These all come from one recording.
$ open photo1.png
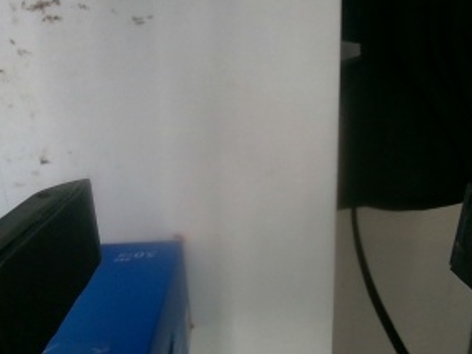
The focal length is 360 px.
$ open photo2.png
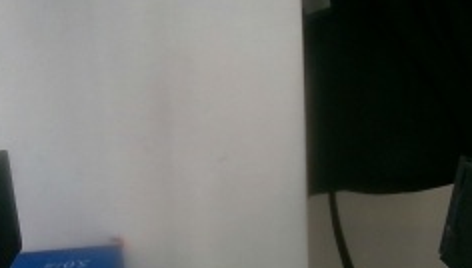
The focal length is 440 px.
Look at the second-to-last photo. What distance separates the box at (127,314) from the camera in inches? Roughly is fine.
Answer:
approx. 9 inches
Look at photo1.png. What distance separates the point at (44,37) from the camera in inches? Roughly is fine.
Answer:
approx. 12 inches
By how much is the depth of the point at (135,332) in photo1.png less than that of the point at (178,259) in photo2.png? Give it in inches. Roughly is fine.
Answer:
5 inches
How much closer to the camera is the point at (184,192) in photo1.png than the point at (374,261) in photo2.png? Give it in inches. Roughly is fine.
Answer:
31 inches
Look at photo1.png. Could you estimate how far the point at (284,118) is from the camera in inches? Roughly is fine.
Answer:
approx. 12 inches
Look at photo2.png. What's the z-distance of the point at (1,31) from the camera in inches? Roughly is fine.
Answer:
approx. 11 inches
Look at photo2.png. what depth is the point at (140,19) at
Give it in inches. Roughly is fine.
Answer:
approx. 12 inches
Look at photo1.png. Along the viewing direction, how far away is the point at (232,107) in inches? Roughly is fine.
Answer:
approx. 12 inches
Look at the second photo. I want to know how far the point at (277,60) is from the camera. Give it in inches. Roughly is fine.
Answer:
approx. 12 inches
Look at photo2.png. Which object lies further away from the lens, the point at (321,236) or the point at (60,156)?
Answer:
the point at (321,236)
